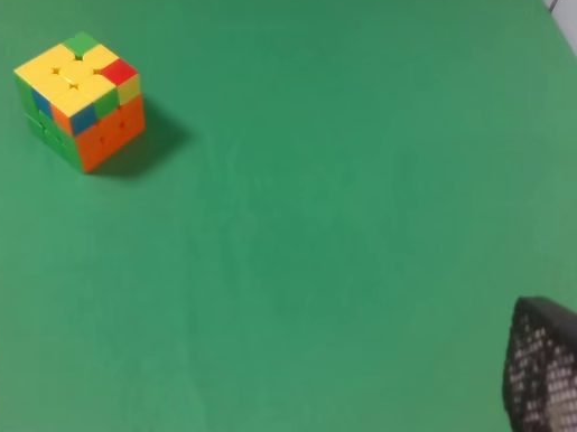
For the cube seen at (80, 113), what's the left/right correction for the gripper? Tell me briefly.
Just about 8.4 cm to the left.
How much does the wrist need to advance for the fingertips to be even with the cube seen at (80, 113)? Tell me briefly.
28.7 cm more.
